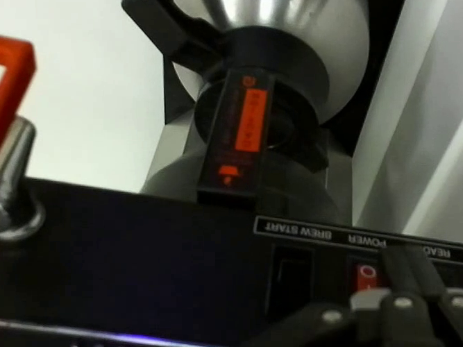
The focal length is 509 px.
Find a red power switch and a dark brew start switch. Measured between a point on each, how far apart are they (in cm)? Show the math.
Red power switch: pixel (366, 276), depth: about 19.6 cm
Dark brew start switch: pixel (290, 280), depth: about 18.8 cm
Offset across the image: about 2.9 cm
Depth offset = 19.6 - 18.8 = 0.8 cm
Straight-line distance = sqrt(offset across the image^2 + depth offset^2) = sqrt(2.9^2 + 0.8^2) = 3.0 cm
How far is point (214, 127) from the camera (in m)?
0.219
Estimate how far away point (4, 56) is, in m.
0.140
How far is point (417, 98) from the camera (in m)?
0.539
